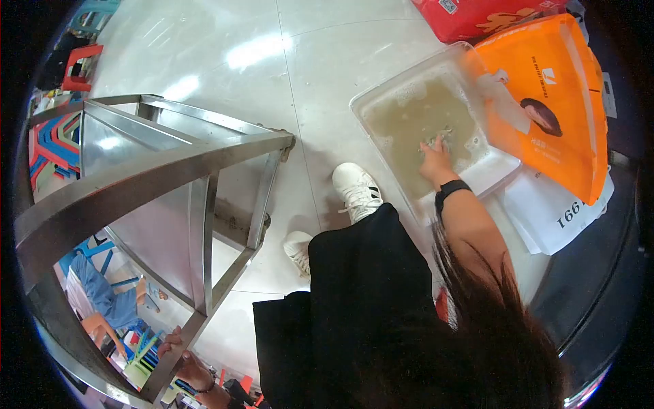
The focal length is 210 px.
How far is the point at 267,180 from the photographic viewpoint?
1.309 feet

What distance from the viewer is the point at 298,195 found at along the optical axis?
0.569 metres

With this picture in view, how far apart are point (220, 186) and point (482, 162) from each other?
0.686m

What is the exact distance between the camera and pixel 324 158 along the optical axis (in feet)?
1.724

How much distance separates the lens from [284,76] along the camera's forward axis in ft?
1.502

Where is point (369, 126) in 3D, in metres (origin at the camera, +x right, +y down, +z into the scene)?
(0.076, -0.178, 0.449)

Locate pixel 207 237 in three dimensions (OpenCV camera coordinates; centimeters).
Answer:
(-14.9, 3.7, 20.9)

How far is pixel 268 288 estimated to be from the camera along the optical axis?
68.8 cm

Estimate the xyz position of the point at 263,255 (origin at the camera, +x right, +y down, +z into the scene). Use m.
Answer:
(-0.239, 0.169, 0.656)

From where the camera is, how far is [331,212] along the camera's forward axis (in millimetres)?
581

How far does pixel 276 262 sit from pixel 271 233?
105 millimetres

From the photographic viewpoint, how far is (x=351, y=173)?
0.483 meters

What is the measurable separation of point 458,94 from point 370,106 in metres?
0.230

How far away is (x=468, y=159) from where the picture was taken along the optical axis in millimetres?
455

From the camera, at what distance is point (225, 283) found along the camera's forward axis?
346 mm

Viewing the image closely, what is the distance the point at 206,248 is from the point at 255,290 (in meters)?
0.559
